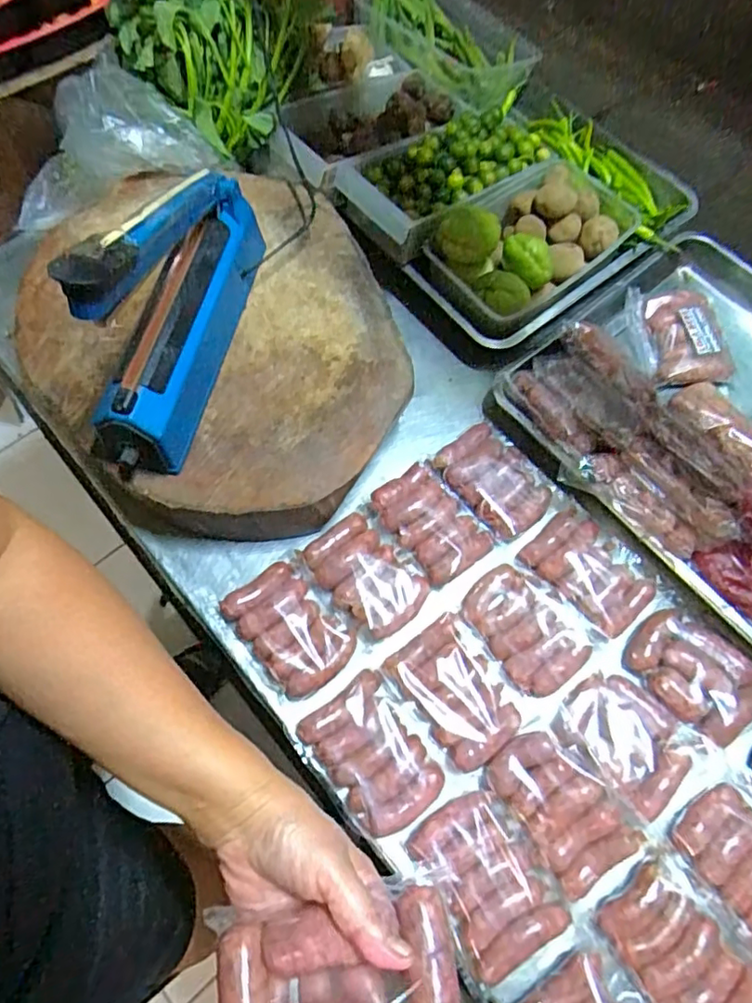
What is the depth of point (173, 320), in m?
0.50
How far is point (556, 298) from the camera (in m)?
0.68
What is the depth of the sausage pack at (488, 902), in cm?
52.1
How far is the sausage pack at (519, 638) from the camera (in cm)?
60.5
